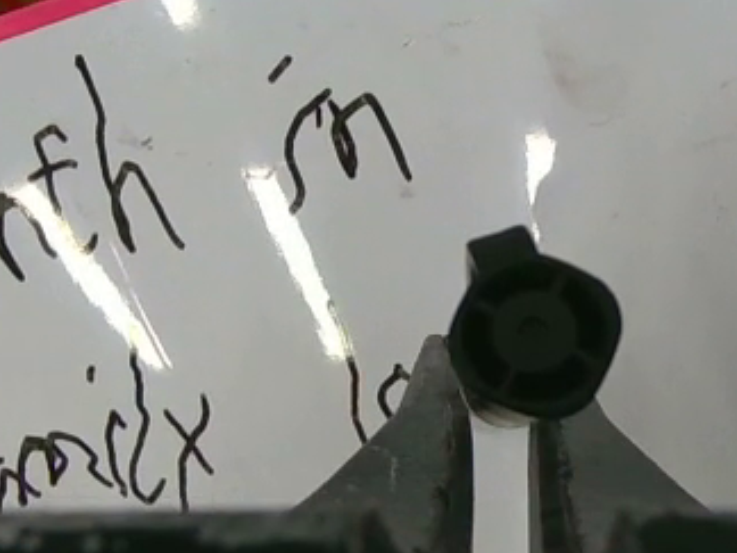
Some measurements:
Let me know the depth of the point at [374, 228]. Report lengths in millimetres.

221 millimetres or so.

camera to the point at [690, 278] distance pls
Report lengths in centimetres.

The depth is 20.2 centimetres.

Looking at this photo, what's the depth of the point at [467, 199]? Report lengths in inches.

8.3 inches or so.

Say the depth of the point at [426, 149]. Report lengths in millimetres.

211 millimetres.

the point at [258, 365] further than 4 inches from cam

yes

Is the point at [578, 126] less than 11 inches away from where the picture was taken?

yes

